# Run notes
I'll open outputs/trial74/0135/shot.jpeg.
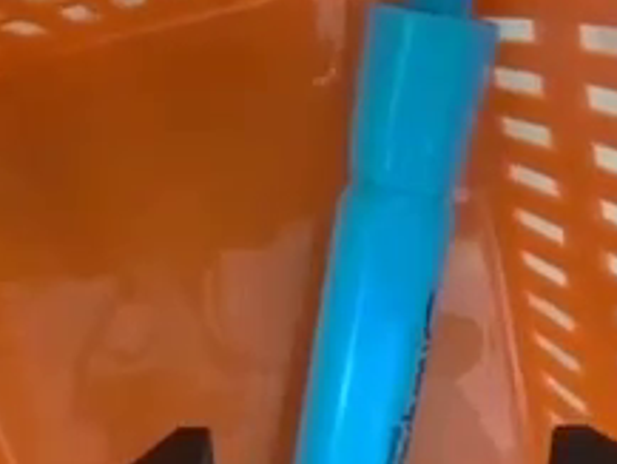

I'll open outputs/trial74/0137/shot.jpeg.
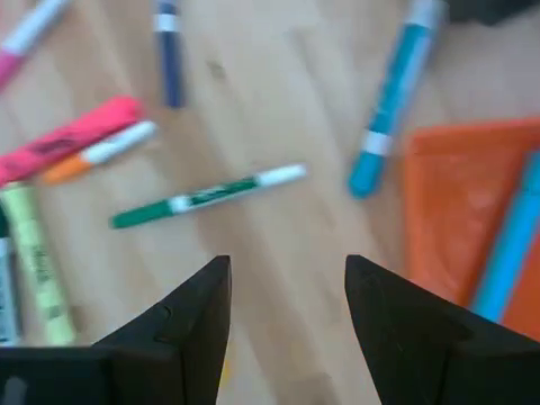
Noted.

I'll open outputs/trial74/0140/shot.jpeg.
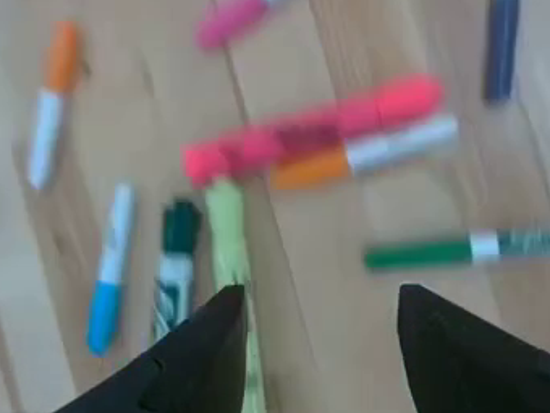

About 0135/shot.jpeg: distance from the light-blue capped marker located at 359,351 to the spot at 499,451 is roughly 4.5 cm
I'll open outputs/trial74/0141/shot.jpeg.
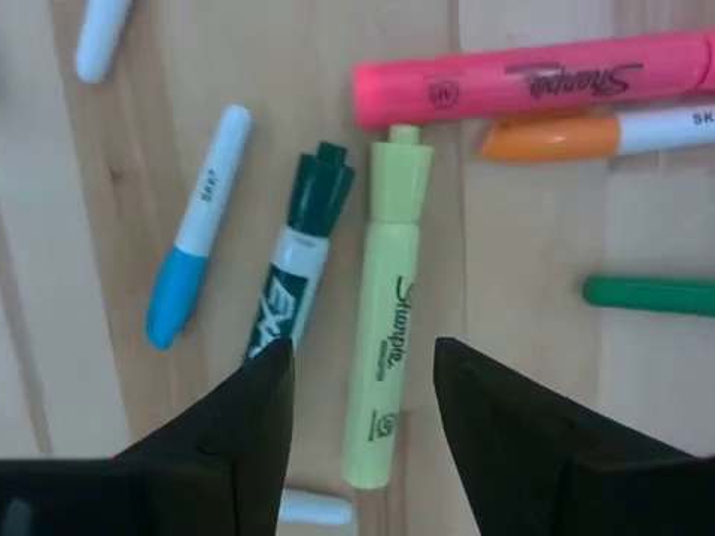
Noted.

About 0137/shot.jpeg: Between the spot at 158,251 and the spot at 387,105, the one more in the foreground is the spot at 387,105.
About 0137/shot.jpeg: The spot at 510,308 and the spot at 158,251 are 23.8 cm apart.
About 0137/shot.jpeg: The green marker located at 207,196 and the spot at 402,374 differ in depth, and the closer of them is the spot at 402,374.
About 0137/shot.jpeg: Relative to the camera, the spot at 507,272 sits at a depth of 22.5 cm.
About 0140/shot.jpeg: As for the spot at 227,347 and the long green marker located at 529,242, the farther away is the long green marker located at 529,242.
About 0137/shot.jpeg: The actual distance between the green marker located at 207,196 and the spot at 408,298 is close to 18.1 cm.
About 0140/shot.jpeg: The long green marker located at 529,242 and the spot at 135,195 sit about 19.0 cm from each other.
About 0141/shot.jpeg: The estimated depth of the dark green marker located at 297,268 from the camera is 15.3 cm.
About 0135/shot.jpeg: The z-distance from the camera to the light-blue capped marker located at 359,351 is 13.0 cm.
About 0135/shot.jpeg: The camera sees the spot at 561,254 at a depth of 13.2 cm.
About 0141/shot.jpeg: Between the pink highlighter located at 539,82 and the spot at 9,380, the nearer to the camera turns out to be the pink highlighter located at 539,82.
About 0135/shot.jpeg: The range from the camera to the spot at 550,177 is 12.8 cm.
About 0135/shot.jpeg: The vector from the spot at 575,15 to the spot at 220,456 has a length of 9.0 cm.
